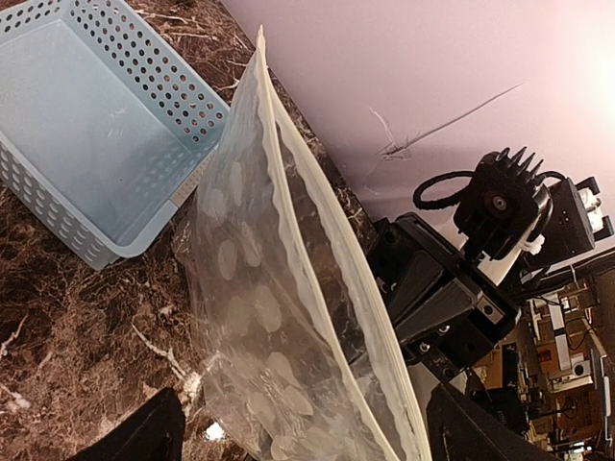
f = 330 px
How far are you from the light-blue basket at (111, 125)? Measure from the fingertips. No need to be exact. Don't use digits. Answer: thirteen inches
